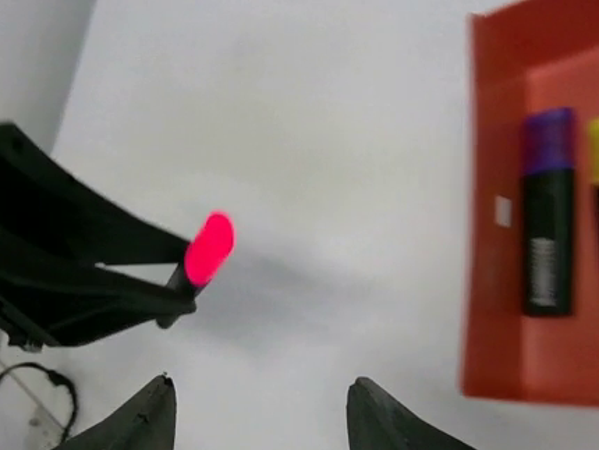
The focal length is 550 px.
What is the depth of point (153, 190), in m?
0.63
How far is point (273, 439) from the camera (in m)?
0.47
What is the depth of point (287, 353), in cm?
47.2
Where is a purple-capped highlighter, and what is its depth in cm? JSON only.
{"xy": [548, 133], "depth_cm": 27.4}
